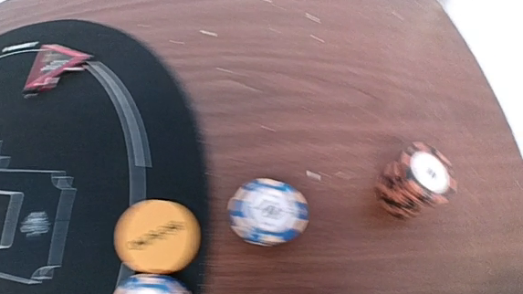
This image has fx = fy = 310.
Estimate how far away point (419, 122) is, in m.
0.240
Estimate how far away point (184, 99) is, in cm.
24.0
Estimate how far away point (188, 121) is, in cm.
23.1
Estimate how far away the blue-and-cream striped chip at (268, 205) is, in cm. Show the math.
Physical size ≈ 4.2 cm
Edges: (268, 179), (268, 245)
Apparent size = 245 - 179 = 66 px
Depth = focal length * physical size / apparent size = 310 * 4.2 / 66 = 19.7 cm
